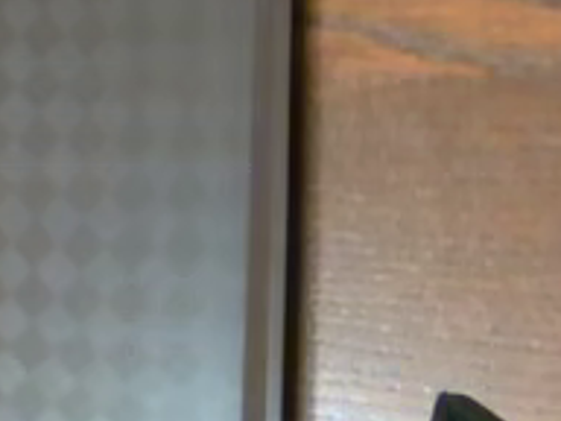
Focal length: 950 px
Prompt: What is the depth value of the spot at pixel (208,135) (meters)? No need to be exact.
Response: 0.30 meters from the camera.

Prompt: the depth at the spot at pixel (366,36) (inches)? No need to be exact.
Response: Estimated at 12 inches.

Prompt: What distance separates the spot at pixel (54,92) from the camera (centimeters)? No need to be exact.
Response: Somewhere near 31 centimeters.

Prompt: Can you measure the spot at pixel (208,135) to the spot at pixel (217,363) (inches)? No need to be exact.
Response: Looks like 3 inches.

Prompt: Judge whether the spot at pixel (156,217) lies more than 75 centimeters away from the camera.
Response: nope

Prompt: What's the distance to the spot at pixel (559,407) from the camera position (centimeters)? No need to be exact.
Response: Roughly 28 centimeters from the viewpoint.

